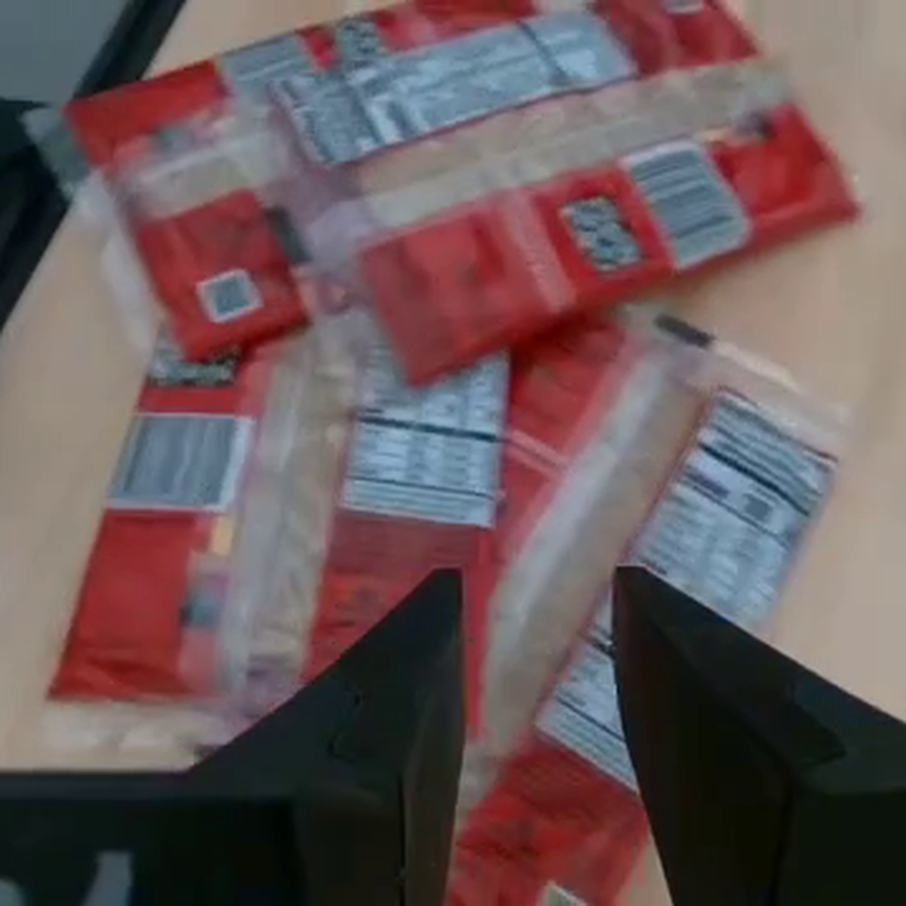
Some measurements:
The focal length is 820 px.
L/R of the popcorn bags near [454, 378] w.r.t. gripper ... left
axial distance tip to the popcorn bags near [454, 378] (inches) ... 4.9
